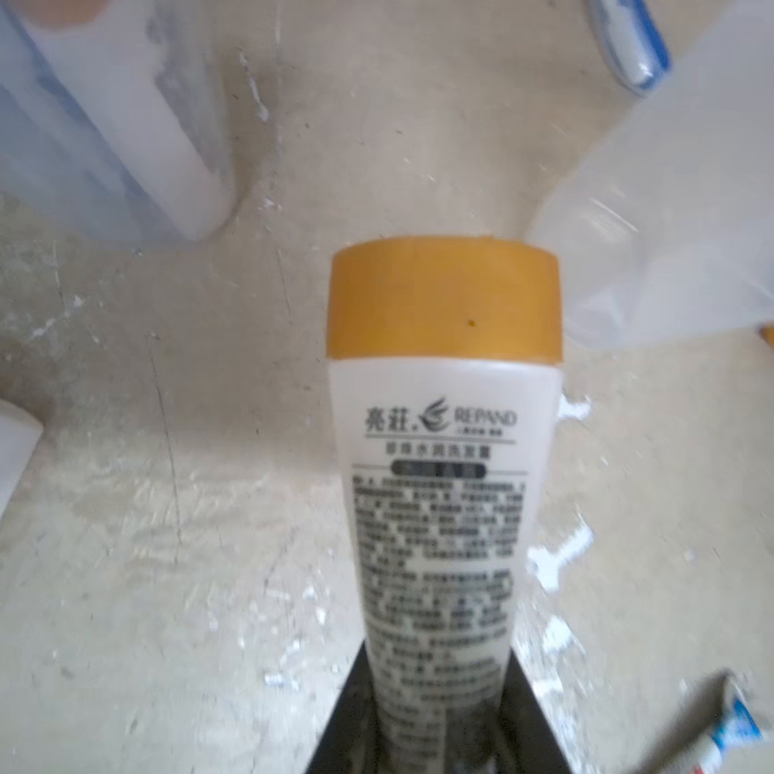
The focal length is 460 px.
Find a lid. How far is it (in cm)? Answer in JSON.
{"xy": [447, 297], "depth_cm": 7.0}
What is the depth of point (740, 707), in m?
0.22
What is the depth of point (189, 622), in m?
0.17
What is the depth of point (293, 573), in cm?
18.1
